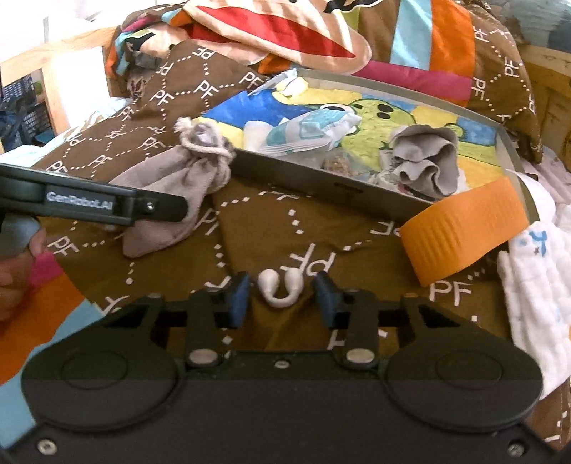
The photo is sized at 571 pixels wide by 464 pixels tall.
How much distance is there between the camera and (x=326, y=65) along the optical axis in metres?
0.369

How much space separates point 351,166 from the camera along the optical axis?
9.84 inches

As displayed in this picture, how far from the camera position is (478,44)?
250mm

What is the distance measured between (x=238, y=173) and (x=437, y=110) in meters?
0.307

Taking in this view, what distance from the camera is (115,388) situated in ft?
0.129

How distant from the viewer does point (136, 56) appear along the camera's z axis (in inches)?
16.77

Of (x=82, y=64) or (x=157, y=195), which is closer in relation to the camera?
(x=157, y=195)

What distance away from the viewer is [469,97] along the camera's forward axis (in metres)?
0.289

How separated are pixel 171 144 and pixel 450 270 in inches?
12.36

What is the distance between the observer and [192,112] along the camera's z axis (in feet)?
1.190

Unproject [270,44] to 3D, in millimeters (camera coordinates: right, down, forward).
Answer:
(-21, -289, 366)

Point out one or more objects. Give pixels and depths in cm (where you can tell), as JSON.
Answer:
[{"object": "white cloth", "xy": [532, 303]}, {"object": "pouch", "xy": [181, 176], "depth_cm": 19.4}, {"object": "white-teal packet", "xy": [311, 132], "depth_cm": 22.7}, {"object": "crumpled grey cloth", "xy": [425, 161], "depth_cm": 18.8}, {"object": "orange ribbed cup", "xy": [460, 228], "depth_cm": 12.4}, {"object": "tray", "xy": [321, 186], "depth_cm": 20.9}]

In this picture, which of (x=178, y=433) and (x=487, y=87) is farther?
(x=487, y=87)

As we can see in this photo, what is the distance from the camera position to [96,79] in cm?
48.6

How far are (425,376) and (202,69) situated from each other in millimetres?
460

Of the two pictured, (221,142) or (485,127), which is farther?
(485,127)

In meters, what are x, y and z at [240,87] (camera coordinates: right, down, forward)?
(-0.069, -0.214, 0.387)

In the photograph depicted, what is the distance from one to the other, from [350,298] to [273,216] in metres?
0.119
